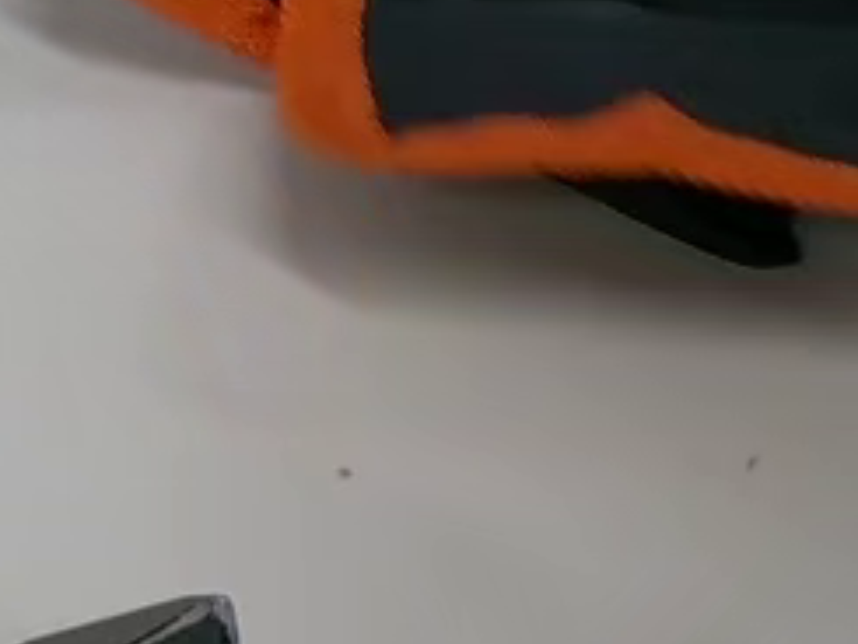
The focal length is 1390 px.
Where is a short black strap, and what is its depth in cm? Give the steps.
Position in the image: (674, 218)
Opposite edges: (580, 193), (798, 245)
Size in pixels = √((798 - 580)² + (245 - 193)²) = 224 px
True size ≈ 2.8 cm
Depth = focal length · true size / size in pixels = 1390 · 2.8 / 224 = 17.4 cm
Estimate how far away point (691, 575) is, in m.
0.148
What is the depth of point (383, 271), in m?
0.167
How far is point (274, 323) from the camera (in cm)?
16.1
